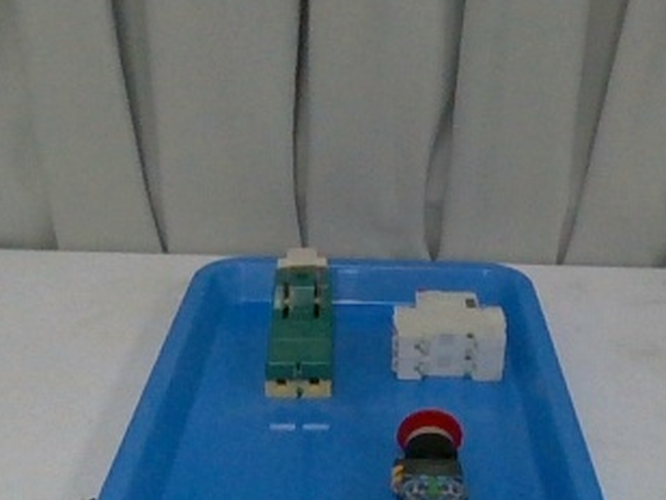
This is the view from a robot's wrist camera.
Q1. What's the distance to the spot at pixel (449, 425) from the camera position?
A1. I'd say 0.493m.

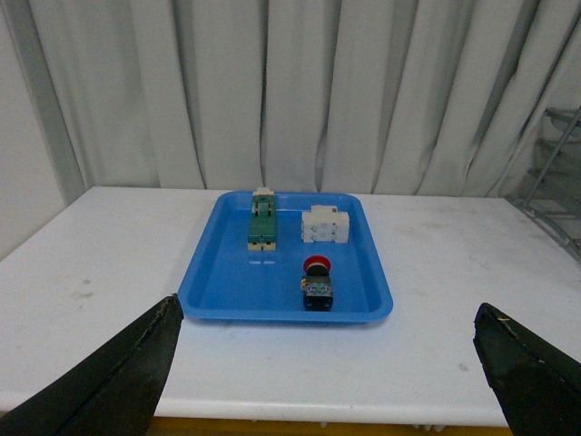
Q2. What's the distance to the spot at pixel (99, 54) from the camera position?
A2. I'd say 0.608m.

